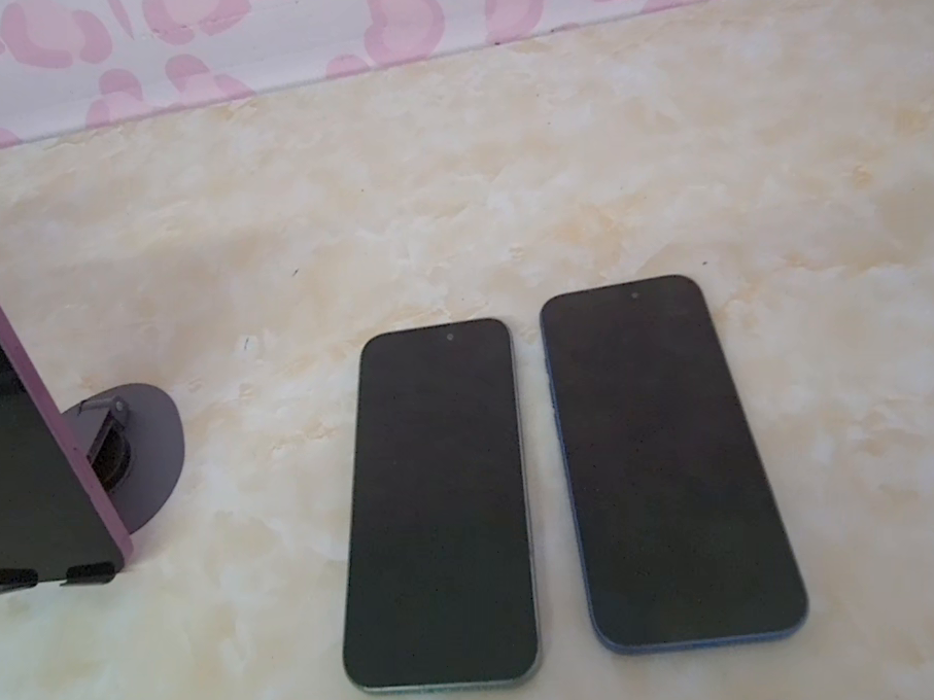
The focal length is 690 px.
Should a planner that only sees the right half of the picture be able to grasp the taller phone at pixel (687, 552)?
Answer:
Yes.
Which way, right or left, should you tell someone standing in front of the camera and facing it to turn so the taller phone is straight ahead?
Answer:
Left.
